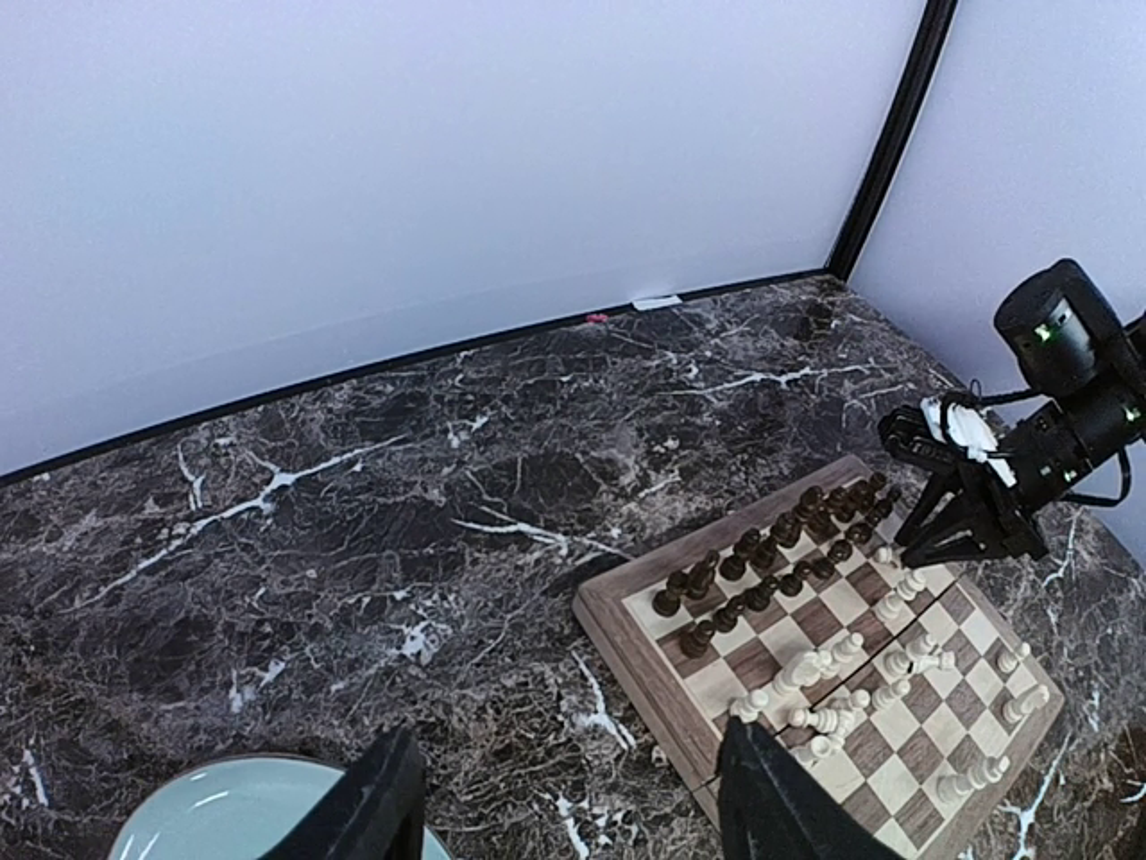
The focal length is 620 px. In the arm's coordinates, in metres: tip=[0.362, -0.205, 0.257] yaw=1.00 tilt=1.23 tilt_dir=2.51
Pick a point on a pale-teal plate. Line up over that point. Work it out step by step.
Pale-teal plate: at (197, 816)
Going straight down, the gripper lands: below the picture
Gap right in the picture ≈ -0.156 m
Gap up in the picture ≈ 0.007 m
Picture right, in the arm's axes = (cos(yaw), sin(yaw)) = (cos(1.00), sin(1.00)) = (0.540, 0.841)
Picture up, in the arm's axes = (-sin(yaw), cos(yaw)) = (-0.841, 0.540)
Move = gap right · picture right + gap up · picture up = -0.156 · (0.540, 0.841) + 0.007 · (-0.841, 0.540) = (-0.090, -0.127) m
Target = tip + move = (0.362, -0.205) + (-0.090, -0.127) = (0.272, -0.332) m
Length of the move = √((-0.090)² + (-0.127)²) = 0.156 m
Already lined up (within 0.02 m)? 0.156 ≥ 0.02, so no
